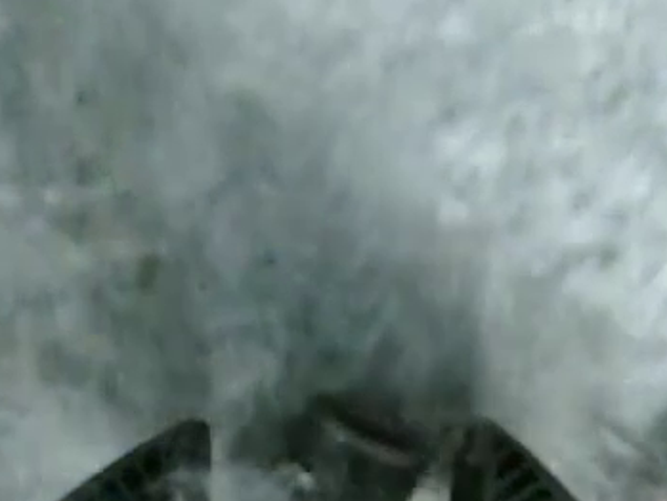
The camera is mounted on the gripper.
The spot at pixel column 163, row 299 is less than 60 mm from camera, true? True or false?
False

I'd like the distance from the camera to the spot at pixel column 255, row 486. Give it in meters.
Close to 0.117 m.

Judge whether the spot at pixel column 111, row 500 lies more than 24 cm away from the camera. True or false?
False

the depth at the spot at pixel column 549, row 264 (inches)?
The spot at pixel column 549, row 264 sits about 4.8 in away.

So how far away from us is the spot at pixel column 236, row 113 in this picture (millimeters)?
The depth is 119 mm.

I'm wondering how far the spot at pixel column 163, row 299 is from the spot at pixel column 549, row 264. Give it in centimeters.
5.5 cm

